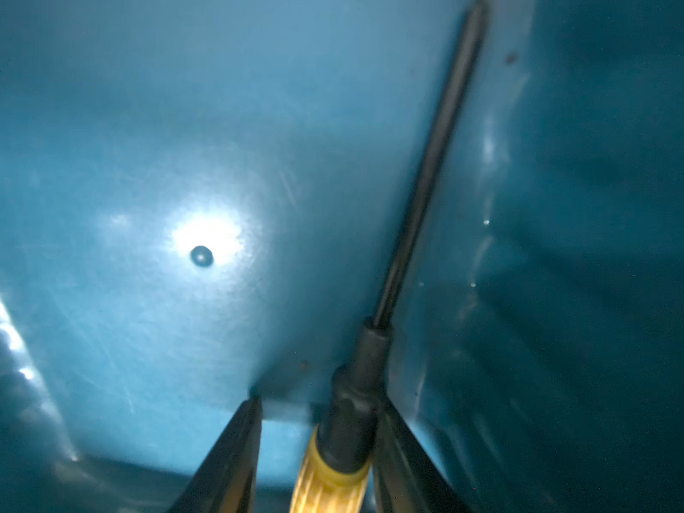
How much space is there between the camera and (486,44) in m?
0.065

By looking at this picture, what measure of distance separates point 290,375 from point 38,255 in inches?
3.09

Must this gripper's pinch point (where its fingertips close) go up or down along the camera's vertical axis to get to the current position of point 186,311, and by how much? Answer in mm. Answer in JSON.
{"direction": "up", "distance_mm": 34}

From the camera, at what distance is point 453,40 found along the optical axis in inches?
2.49

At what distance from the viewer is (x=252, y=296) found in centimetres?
7.8

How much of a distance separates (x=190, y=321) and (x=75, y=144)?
0.051m

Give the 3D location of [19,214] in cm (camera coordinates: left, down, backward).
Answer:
(8.5, -1.0, -6.6)

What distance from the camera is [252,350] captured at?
0.085m

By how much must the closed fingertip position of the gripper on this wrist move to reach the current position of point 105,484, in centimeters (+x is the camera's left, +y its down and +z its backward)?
(7.8, 3.0, -0.3)

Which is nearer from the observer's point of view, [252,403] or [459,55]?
[459,55]

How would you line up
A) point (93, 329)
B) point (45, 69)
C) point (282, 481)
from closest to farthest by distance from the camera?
point (45, 69) → point (93, 329) → point (282, 481)

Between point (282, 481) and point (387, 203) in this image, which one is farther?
point (282, 481)

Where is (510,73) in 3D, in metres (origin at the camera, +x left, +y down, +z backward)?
(-0.036, -0.037, -0.067)

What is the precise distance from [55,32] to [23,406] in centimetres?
10.4

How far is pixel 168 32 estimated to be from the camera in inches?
2.25

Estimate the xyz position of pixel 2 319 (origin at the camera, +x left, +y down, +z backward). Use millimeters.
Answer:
(102, 18, -76)

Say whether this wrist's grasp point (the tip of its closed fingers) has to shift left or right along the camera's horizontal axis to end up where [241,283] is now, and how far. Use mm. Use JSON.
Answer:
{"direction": "left", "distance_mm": 18}

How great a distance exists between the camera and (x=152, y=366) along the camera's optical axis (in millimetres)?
88

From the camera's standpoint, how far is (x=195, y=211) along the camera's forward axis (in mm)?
71

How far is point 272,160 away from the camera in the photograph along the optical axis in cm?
6.9

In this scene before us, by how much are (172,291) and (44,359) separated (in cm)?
5.1

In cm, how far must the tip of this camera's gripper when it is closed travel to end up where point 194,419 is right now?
4.2

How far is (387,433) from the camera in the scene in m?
0.079

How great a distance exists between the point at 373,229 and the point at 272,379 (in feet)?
0.176

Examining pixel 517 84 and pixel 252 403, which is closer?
pixel 517 84

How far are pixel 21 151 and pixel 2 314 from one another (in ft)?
0.159

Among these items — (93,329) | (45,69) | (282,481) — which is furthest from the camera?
(282,481)
